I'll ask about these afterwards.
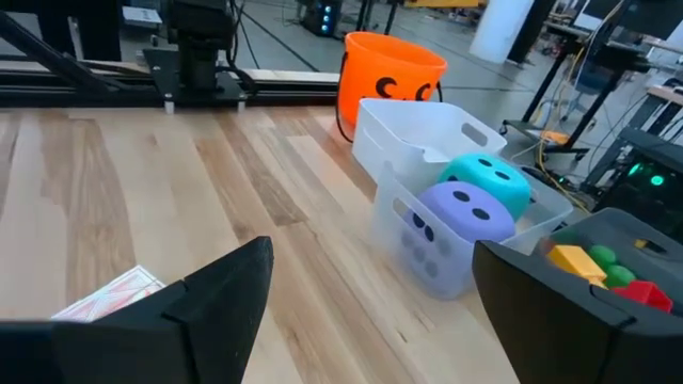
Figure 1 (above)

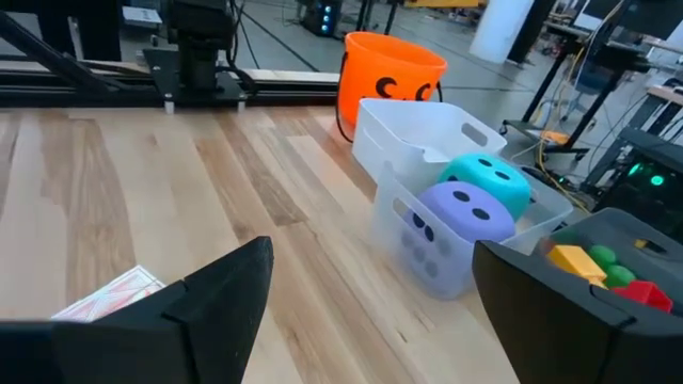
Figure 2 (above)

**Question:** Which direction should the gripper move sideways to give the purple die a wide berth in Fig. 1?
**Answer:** Left.

